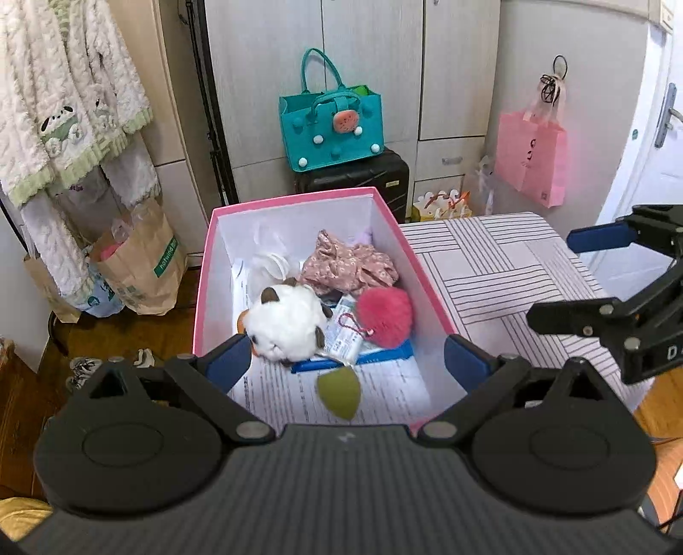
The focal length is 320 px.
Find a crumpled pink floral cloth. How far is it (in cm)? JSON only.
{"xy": [346, 265], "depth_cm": 32.8}
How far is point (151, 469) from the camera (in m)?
0.039
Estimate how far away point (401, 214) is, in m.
1.081
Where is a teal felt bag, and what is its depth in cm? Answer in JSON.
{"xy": [333, 128], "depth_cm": 84.3}
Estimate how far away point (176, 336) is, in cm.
110.6
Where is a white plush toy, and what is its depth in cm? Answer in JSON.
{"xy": [286, 320], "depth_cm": 28.0}
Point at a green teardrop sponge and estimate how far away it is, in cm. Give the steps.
Location: (338, 393)
Edges: (321, 401), (361, 388)
Size in pixels = √((361 - 321)² + (401 - 388)²) = 42 px
Real size ≈ 3.9 cm
Distance from the camera = focal length · real size / size in pixels = 320 · 3.9 / 42 = 29.7 cm
